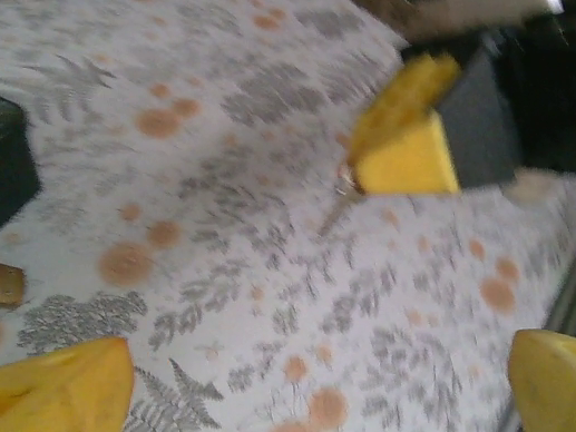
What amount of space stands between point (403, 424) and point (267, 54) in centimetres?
48.3

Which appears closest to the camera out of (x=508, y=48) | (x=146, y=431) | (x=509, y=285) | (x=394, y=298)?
(x=508, y=48)

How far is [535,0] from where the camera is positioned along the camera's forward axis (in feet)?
0.556

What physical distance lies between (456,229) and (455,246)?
25 millimetres

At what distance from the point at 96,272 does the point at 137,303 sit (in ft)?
0.142

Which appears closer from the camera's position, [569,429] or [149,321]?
[569,429]

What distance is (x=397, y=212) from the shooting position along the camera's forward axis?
477mm

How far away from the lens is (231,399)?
32.4 cm

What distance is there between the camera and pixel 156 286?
14.23 inches

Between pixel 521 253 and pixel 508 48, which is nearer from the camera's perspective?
pixel 508 48

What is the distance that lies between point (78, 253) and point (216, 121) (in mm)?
210

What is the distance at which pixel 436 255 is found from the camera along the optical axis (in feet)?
1.485

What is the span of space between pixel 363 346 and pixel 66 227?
271 millimetres

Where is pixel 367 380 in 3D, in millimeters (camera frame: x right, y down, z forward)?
(65, 134, 356)

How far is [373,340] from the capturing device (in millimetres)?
378

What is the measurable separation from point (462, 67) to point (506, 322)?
0.342 meters

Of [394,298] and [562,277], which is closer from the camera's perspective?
[394,298]

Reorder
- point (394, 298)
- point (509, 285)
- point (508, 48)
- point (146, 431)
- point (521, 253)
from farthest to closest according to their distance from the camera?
point (521, 253)
point (509, 285)
point (394, 298)
point (146, 431)
point (508, 48)

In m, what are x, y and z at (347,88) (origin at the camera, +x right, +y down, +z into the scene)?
(0.083, -0.179, 0.598)

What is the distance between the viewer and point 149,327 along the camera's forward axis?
0.341 metres

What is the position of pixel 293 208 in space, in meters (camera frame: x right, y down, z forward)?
(0.006, -0.008, 0.445)

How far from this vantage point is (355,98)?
0.588 m

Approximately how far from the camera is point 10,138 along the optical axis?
31.9 centimetres
